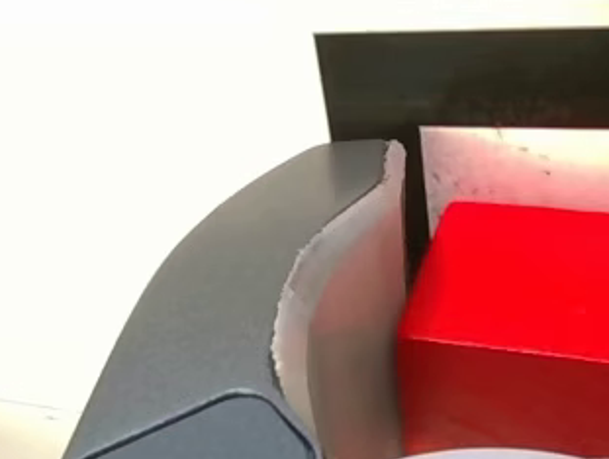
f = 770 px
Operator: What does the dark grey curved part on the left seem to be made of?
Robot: Plastic, by the look of it
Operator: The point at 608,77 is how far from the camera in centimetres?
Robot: 12.3 cm.
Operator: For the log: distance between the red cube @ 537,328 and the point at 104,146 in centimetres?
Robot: 10.3 cm.
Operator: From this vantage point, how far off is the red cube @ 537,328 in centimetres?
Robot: 11.3 cm.
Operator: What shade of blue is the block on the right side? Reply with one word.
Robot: Red
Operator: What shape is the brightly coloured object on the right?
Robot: A block with flat faces
